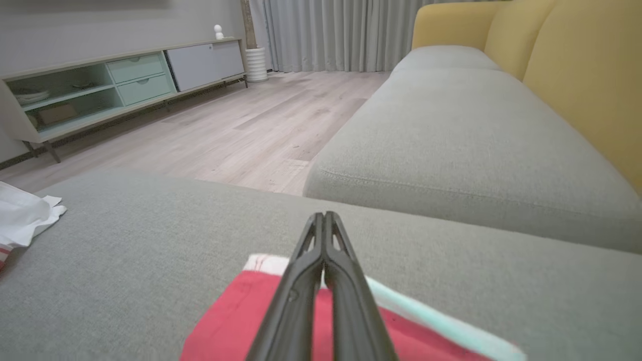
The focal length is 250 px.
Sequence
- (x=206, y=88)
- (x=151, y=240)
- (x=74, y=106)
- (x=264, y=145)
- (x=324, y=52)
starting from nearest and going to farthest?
(x=151, y=240) → (x=264, y=145) → (x=74, y=106) → (x=206, y=88) → (x=324, y=52)

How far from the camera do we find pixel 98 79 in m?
1.614

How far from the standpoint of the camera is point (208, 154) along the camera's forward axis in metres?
1.384

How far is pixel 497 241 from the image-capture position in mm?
249

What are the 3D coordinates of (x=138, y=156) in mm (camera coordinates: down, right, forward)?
(-259, -1071, 1423)

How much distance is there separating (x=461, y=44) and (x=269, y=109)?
1693 millimetres

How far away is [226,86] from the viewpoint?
9.497ft

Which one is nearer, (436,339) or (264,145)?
(436,339)

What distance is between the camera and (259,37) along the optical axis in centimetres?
328.7

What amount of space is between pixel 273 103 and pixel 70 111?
1.413m

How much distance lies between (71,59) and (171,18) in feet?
3.155

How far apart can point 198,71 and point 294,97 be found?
868 mm

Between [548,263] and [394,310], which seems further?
[548,263]

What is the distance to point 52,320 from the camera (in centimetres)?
18.7

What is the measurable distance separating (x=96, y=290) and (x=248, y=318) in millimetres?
171

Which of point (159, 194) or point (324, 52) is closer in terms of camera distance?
point (159, 194)

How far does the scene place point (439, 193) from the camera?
390 mm

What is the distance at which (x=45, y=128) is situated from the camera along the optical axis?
1411 mm

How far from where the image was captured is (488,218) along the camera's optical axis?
367mm

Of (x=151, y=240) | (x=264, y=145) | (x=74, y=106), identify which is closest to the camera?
(x=151, y=240)

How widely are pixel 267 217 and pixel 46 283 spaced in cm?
21.6

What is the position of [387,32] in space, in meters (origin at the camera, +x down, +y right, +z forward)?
(-2.004, 0.797, 2.908)

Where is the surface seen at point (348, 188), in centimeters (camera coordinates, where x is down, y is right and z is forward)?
(-2.2, 4.9, 44.0)
